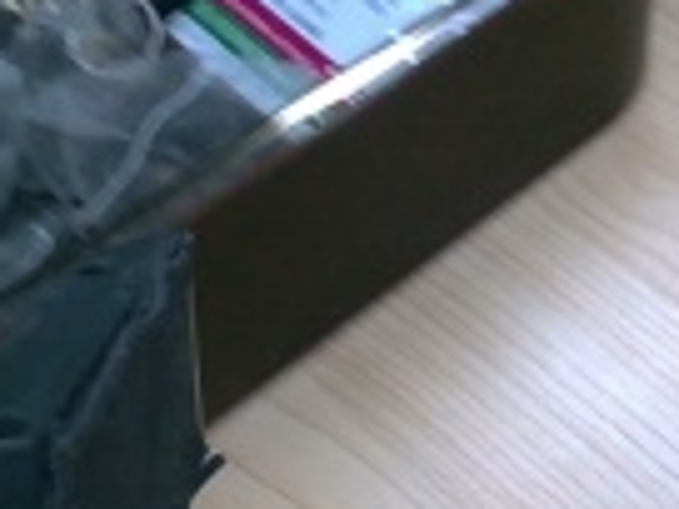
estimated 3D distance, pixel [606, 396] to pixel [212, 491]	8.7 centimeters.
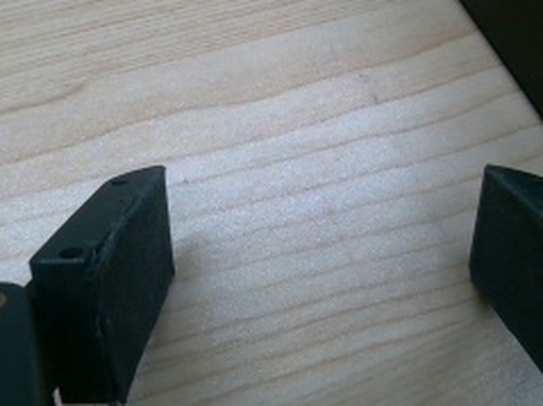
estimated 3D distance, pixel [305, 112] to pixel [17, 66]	7.7 centimeters.
